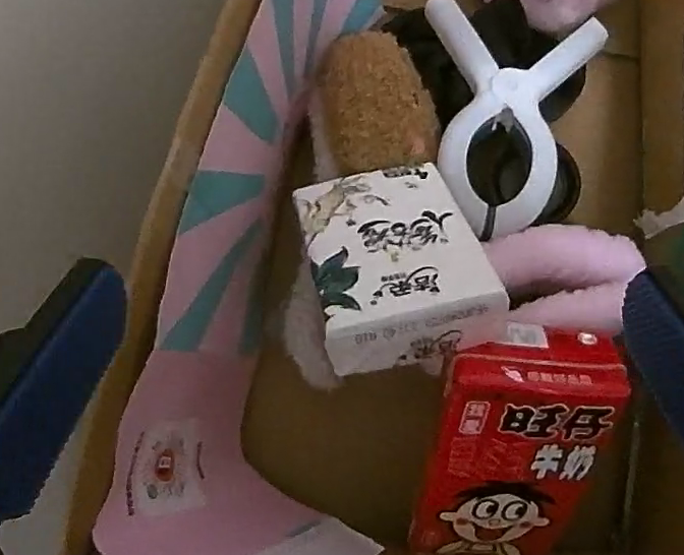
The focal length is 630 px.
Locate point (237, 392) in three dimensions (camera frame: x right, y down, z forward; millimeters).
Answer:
(-40, 45, 237)

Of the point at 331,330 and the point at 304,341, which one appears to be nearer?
the point at 331,330

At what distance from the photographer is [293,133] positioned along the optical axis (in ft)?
0.776

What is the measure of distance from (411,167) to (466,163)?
2.2 cm

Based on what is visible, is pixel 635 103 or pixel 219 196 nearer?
pixel 219 196

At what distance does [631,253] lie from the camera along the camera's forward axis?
20.4 centimetres

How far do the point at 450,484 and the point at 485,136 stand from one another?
0.413 ft

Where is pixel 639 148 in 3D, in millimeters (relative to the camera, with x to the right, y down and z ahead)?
(133, -53, 253)

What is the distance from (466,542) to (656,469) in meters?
0.077

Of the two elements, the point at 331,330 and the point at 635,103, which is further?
the point at 635,103

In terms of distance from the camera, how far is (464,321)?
0.560 feet

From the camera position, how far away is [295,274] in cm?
24.9

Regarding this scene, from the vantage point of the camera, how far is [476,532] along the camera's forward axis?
0.647ft

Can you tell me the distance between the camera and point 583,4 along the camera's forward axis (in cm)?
23.5

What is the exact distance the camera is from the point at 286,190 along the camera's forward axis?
0.818ft

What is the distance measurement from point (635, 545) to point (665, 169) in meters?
0.153

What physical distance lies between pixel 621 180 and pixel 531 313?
0.313ft

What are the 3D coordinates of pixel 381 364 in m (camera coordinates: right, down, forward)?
(0.011, 0.024, 0.173)

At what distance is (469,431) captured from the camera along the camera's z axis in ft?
0.570

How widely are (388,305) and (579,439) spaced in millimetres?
70

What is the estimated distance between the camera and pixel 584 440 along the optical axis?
0.563 feet
